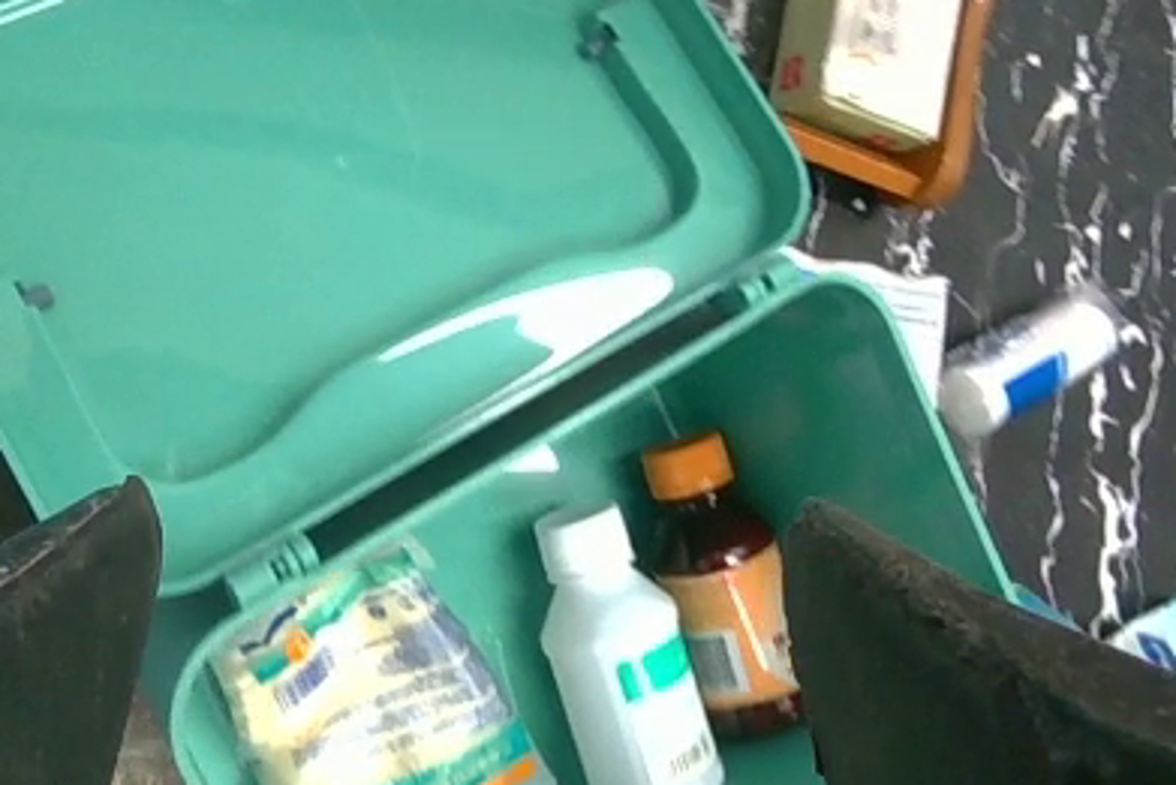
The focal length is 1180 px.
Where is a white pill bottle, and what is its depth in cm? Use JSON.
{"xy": [1024, 362], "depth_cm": 46.7}
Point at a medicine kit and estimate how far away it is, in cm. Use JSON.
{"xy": [329, 181], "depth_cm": 30.7}
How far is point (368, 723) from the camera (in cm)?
35.1
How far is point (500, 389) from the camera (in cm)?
29.2
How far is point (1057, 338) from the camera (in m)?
0.48
